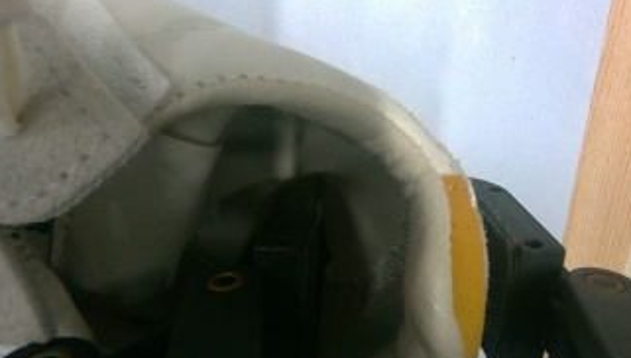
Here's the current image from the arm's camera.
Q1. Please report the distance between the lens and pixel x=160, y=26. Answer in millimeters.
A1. about 55mm

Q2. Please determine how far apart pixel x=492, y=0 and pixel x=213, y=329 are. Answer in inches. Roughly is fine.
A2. about 4in

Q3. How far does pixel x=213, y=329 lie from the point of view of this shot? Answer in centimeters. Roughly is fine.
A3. about 6cm

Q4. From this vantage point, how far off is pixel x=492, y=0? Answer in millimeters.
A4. about 108mm

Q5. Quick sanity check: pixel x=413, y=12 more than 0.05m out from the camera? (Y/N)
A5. Y

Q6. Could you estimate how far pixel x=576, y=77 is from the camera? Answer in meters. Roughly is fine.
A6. about 0.11m

